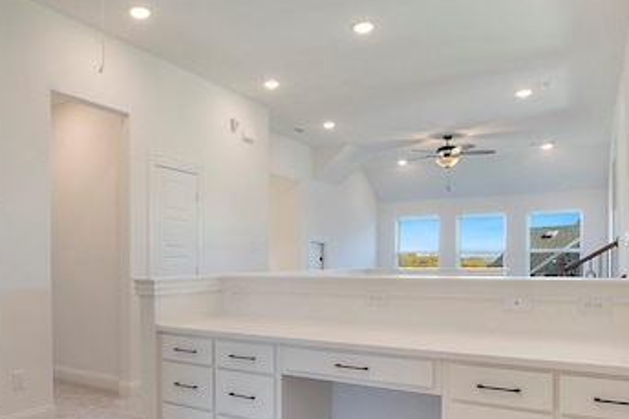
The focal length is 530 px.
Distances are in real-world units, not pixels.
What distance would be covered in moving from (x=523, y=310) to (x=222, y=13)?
295 cm

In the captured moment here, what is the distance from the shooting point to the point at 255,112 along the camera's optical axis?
6520 mm

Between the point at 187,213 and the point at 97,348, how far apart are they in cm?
156

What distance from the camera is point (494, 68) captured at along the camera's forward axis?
577 centimetres

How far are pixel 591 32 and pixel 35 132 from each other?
180 inches

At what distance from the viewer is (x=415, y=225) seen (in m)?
12.7

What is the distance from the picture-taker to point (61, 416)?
355 centimetres

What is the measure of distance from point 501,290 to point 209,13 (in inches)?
113

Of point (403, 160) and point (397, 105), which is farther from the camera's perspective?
point (403, 160)

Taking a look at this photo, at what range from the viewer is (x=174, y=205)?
497cm

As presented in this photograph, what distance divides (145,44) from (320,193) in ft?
17.9

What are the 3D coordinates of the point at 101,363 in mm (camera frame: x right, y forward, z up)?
(-1926, 4448, -1387)

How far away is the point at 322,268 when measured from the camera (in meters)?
9.72

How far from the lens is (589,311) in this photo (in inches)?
102

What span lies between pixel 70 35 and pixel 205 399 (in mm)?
2945

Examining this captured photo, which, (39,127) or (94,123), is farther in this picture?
(94,123)

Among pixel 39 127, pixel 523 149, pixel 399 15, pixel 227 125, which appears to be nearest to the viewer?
pixel 39 127

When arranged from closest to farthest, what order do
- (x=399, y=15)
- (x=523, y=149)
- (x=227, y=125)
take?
1. (x=399, y=15)
2. (x=227, y=125)
3. (x=523, y=149)

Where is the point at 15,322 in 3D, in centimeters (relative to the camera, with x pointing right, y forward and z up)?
(-206, 331, -77)

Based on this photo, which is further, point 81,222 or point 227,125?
point 227,125

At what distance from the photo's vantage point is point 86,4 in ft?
12.4

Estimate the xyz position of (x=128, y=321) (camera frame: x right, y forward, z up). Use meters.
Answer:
(-1.57, 4.23, -0.94)

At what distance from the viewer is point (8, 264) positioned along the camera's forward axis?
3.32 meters
